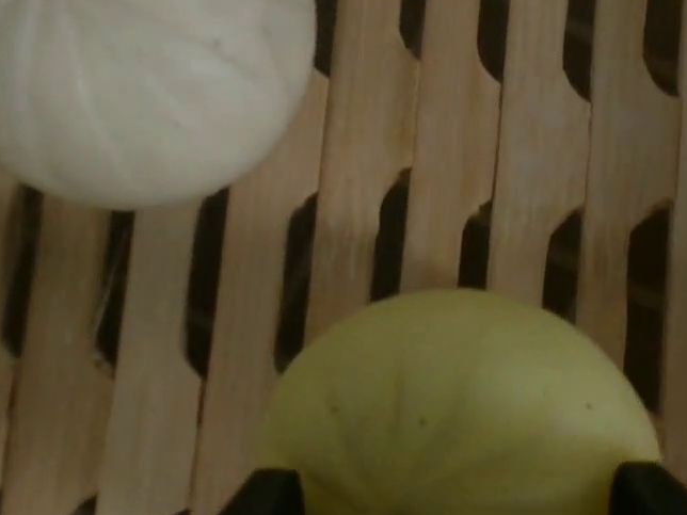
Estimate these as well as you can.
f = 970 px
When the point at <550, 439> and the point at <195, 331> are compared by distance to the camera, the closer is the point at <550, 439>.
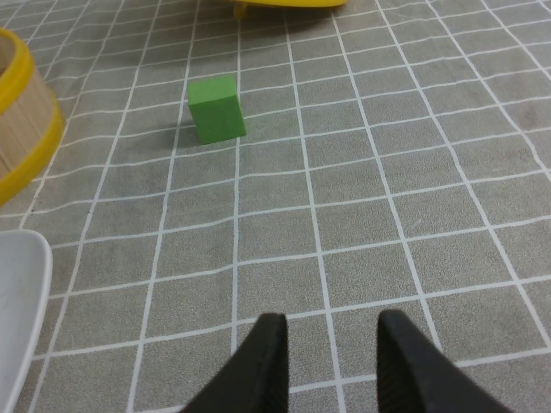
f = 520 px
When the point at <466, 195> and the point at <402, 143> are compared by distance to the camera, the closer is the point at <466, 195>.
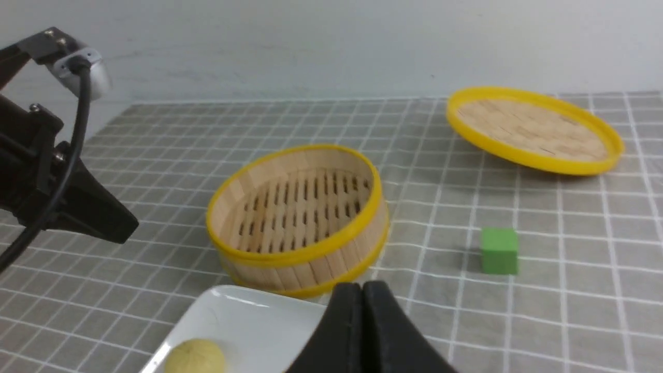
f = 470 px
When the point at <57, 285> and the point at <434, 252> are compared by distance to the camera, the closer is the point at <434, 252>.
